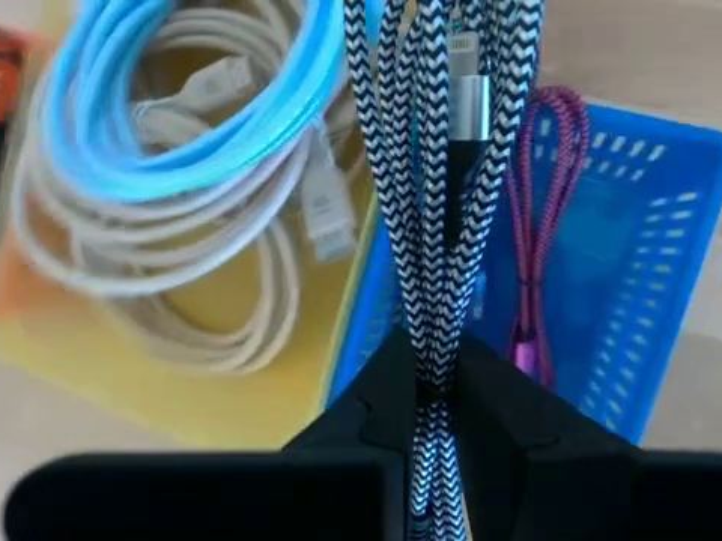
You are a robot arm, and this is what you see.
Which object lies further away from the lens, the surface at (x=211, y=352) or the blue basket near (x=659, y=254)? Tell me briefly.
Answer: The surface at (x=211, y=352), I'd say.
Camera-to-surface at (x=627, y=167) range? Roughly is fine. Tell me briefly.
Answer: Depth: 20 cm.
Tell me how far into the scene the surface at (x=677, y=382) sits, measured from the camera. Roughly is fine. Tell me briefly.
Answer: Roughly 21 cm from the viewpoint.
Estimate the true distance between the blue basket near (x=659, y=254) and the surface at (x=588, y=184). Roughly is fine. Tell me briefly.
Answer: roughly 5 cm
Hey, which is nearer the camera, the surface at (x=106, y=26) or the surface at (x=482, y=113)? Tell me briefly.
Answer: The surface at (x=482, y=113) is closest.
